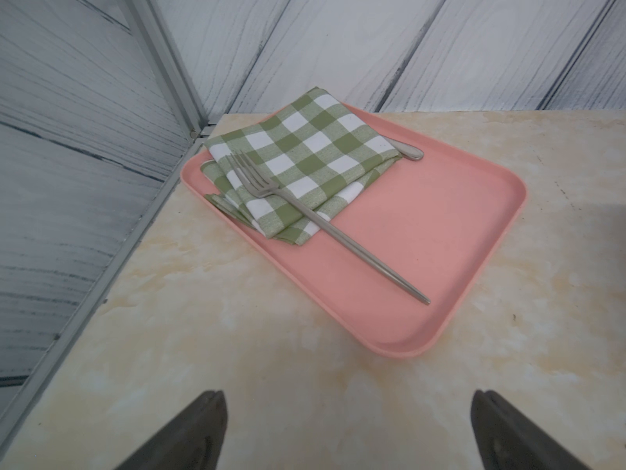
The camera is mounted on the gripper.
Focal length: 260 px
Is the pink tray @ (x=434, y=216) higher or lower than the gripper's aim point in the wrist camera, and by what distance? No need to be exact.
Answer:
2 millimetres up
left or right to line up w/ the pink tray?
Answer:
Right
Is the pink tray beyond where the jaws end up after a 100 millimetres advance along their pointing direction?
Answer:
Yes
